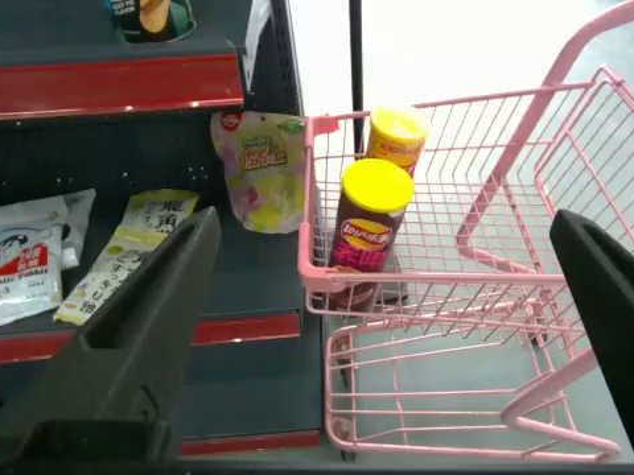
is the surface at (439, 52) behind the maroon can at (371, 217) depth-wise Yes
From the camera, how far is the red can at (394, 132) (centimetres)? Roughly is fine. 47
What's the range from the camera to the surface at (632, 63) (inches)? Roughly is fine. 88
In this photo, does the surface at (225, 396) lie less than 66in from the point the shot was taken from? Yes
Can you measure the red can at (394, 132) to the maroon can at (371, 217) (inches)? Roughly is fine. 5
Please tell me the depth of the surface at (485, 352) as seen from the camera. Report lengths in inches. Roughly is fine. 45
